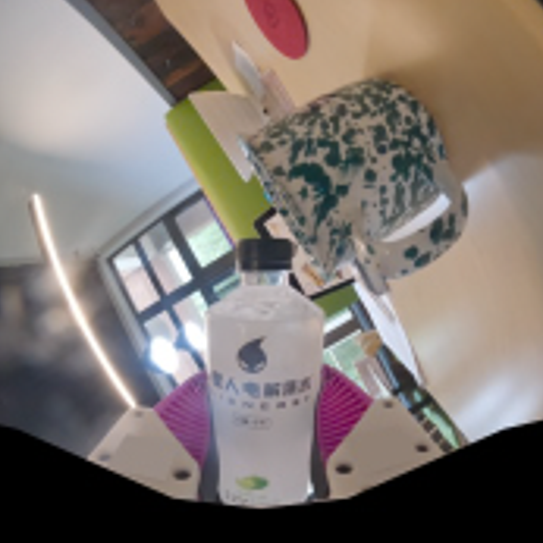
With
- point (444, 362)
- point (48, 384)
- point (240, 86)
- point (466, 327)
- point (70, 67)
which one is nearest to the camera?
point (466, 327)

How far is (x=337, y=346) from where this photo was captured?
119.51 inches

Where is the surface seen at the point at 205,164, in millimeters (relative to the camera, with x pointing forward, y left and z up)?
(1230, 317, 515)

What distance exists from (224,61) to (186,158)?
90.6 centimetres

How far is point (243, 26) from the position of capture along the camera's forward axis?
22.5 centimetres

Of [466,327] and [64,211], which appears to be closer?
[466,327]

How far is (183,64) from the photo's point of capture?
949 mm

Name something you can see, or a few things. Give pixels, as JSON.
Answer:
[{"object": "water bottle", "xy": [271, 381]}, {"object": "speckled cup", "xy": [359, 167]}]

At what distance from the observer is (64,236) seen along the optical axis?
2.124 metres

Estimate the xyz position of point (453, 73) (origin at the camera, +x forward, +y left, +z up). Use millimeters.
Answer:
(70, -78, 81)

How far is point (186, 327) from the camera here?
2.510 meters

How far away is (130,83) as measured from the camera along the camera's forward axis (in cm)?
108.2

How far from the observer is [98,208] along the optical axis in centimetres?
216.8

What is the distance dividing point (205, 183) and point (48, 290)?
89.69 inches

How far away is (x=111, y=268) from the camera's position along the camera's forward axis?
3306 millimetres

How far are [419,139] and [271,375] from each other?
0.395 ft

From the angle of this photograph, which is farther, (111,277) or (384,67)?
(111,277)

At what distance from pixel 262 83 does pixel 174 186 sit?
2.840m
